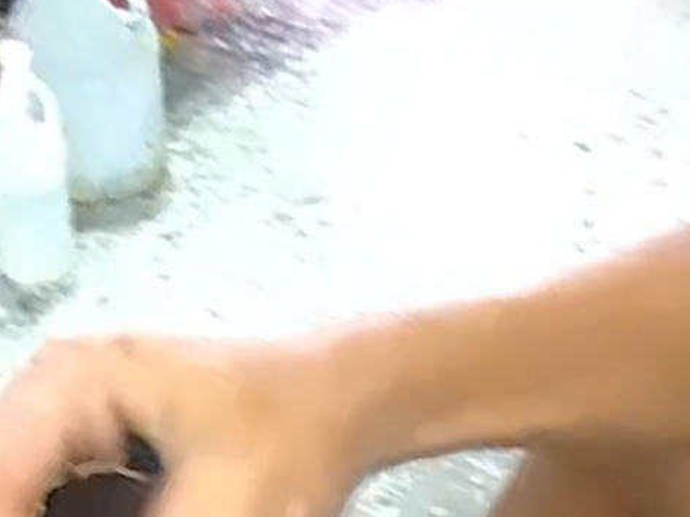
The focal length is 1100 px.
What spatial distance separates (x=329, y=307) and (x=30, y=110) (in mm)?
393

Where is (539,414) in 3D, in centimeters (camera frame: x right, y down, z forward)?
(5.8, 4.7, 32.7)

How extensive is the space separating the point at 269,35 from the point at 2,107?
2.329 ft

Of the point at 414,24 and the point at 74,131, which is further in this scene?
the point at 414,24

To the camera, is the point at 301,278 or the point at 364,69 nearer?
the point at 301,278

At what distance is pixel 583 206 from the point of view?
1394 millimetres

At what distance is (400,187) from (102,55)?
0.427 meters

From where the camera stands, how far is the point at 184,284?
121.9cm

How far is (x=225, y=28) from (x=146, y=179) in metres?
0.509

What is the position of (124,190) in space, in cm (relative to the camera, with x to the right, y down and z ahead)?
(-27.1, -8.4, 135.6)

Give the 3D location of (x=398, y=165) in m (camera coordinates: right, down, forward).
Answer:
(0.072, -0.125, 1.480)

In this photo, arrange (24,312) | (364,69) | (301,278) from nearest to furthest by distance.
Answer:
(24,312)
(301,278)
(364,69)

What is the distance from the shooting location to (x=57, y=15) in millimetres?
1228

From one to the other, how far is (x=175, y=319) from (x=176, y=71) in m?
0.595

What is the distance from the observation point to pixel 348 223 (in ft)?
4.662

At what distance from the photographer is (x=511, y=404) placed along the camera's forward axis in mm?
322

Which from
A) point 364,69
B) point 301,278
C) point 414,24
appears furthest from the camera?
point 414,24

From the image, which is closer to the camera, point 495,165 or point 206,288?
point 206,288

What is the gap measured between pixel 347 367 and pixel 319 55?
1.460 meters

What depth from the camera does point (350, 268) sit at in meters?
1.310

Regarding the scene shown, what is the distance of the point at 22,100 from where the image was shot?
3.699 feet

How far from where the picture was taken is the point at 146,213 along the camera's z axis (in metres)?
1.329

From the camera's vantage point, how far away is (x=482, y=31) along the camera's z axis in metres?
1.744
